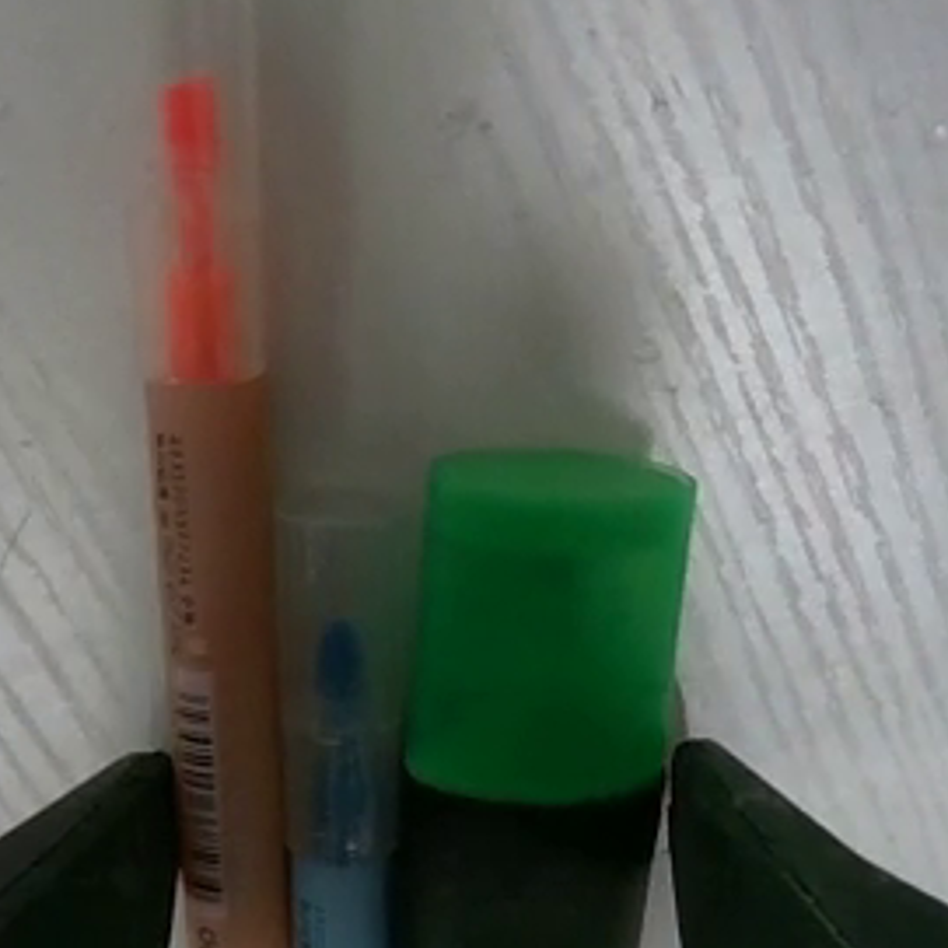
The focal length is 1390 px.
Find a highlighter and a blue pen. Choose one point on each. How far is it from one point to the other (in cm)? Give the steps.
Highlighter: at (554, 554), depth ~ 13.0 cm
Blue pen: at (344, 585), depth ~ 14.2 cm
Difference in the image plane ~ 2.1 cm
Depth difference = 14.2 - 13.0 = 1.2 cm
Distance = sqrt(difference in the image plane**2 + depth difference**2) = sqrt(2.1**2 + 1.2**2) = 2.4 cm
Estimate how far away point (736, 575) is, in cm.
14.6
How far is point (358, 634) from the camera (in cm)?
14.3
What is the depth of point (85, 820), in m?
0.119
